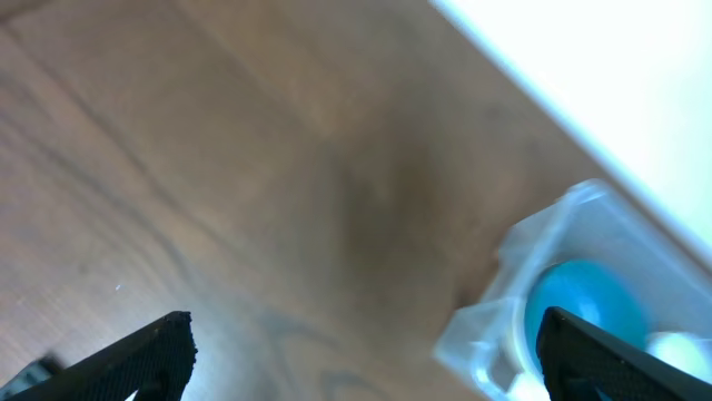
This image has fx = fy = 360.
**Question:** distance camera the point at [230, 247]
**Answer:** The camera is 0.434 meters from the point at [230, 247].

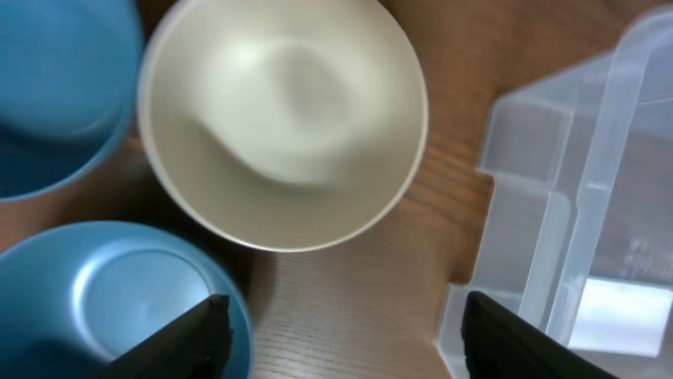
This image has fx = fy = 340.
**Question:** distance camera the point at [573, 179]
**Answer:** The camera is 0.311 meters from the point at [573, 179].

